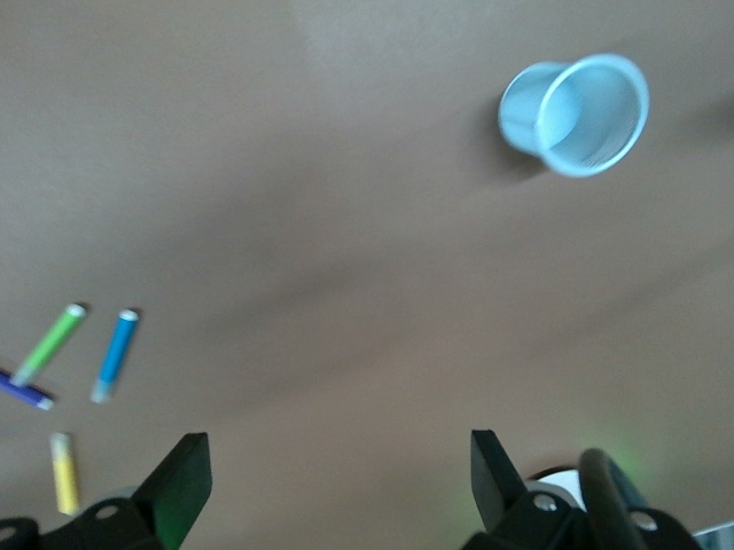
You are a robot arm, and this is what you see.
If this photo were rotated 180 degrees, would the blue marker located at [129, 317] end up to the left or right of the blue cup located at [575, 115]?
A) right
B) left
A) right
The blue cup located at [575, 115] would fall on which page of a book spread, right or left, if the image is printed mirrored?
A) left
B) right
A) left
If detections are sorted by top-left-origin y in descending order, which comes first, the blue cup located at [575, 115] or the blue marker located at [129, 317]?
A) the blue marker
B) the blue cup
A) the blue marker
